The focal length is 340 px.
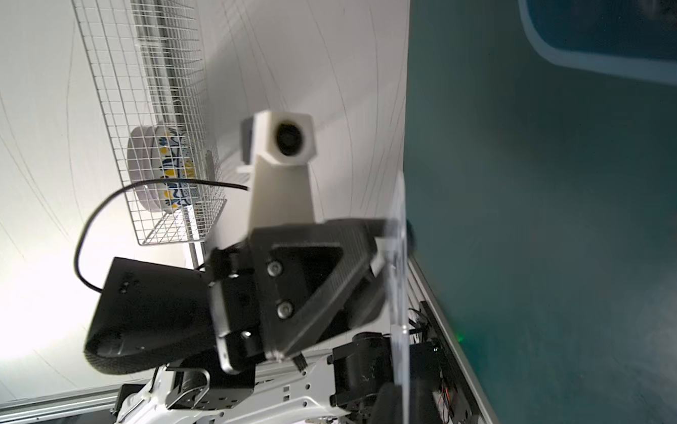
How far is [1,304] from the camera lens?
27.19 inches

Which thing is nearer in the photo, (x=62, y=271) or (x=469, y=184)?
(x=469, y=184)

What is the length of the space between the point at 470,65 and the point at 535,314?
238mm

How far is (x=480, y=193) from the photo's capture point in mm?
325

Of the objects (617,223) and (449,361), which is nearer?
(617,223)

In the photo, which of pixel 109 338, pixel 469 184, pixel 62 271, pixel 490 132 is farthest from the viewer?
pixel 62 271

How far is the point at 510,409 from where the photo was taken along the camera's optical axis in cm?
28.6

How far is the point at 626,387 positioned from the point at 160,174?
1.910 feet

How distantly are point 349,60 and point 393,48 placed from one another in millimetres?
76

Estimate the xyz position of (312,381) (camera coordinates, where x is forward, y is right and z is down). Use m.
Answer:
(0.408, -0.027, 0.185)

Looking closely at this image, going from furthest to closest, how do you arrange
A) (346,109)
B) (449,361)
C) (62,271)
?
(62,271) → (346,109) → (449,361)

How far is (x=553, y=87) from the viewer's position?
22.1 cm

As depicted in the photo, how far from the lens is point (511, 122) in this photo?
0.890 ft

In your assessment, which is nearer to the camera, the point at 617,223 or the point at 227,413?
the point at 617,223

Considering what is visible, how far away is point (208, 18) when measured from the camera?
1.826 ft

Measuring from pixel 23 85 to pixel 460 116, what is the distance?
0.617 metres

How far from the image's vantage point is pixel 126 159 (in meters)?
0.554

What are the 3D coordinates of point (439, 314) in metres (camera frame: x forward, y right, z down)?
(0.441, 0.139, 0.128)

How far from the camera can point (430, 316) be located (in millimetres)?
460

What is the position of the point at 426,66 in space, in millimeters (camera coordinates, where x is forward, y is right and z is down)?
(459, 124, -187)

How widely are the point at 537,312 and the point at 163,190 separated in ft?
1.724

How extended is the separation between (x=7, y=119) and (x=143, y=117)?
19.4cm

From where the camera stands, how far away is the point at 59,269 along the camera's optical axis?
0.675 metres
